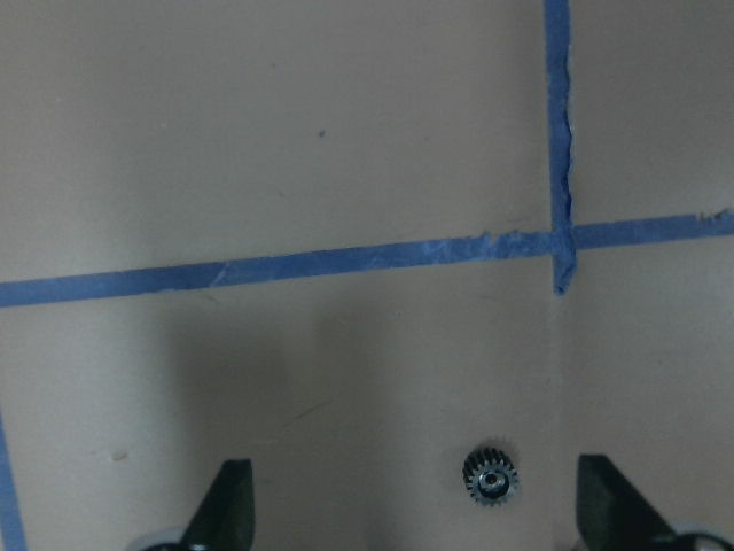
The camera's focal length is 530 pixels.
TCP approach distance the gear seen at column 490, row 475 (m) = 0.058
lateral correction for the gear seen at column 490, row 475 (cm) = right 3.8
